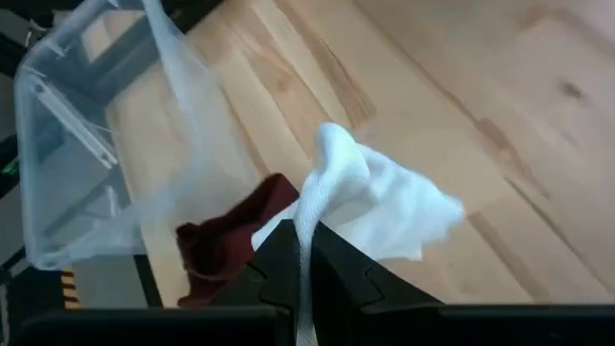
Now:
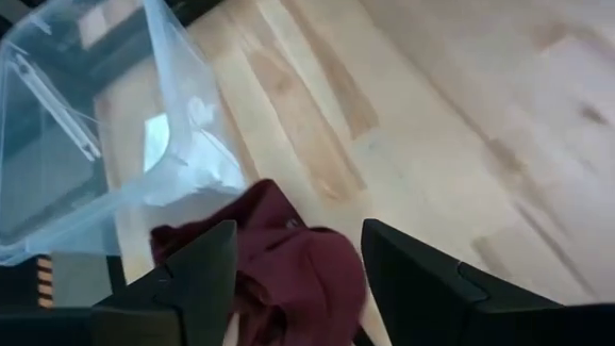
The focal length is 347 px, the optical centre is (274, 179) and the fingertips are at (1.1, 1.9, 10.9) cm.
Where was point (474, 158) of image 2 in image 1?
[464, 138]
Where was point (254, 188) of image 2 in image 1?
[266, 183]
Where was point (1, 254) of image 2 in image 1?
[48, 261]
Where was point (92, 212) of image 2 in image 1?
[126, 217]
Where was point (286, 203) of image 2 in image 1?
[295, 194]
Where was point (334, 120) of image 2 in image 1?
[334, 113]
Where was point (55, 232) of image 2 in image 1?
[96, 238]
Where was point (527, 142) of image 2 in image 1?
[513, 120]
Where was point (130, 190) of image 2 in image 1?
[158, 195]
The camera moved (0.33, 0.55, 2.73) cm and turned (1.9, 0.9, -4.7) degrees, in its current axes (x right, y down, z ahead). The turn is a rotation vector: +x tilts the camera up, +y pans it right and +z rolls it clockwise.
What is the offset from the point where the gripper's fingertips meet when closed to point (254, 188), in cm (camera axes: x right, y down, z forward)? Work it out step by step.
In image 1: (266, 183)
Lens distortion: small
Without the rotation = (266, 183) rotated by (-1.9, -0.9, 4.7) degrees = (260, 194)
Parallax in x = 260 - 254 = 6 px, too small to triangulate
Depth by eye ≈ 31.3 cm
Right of the camera = (x - centre x) · depth / focal length = (254 - 274) · 31.3 / 347 = -1.8 cm
Down from the camera = (y - centre y) · depth / focal length = (188 - 179) · 31.3 / 347 = 0.8 cm
From the fingertips = (right, down, depth) - fingertips = (-1.8, 0.8, 31.3) - (1.1, 1.9, 10.9) = (-2.9, -1.1, 20.4) cm
Would closing now pinch that exact spot? no
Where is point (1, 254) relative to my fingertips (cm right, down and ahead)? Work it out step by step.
In image 1: (48, 261)
Lens distortion: small
Without the rotation = (48, 261) rotated by (-1.9, -0.9, 4.7) degrees = (32, 255)
Parallax in x = 32 - 1 = 31 px
Pixels from centre = 32 - 274 = -242 px
Depth = (focal length · move right - pixels from centre · move ahead) / parallax = (347 · 0.33 - (-242) · 2.73) / 31 = (114.51 - (-660.66)) / 31 = 775.17 / 31 = 25.0 cm
Right of the camera ≈ -19.9 cm
Down from the camera ≈ 5.5 cm
From the fingertips = (right, down, depth) - fingertips = (-19.9, 5.5, 25.0) - (1.1, 1.9, 10.9) = (-21.0, 3.6, 14.1) cm
Would closing now pinch that exact spot? no
